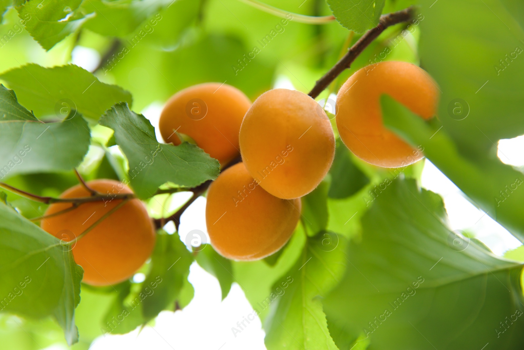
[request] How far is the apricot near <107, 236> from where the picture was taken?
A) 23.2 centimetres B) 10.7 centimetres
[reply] A)
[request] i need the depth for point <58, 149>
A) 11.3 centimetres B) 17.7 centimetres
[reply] B)
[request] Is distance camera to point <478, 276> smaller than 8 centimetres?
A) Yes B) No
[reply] B)
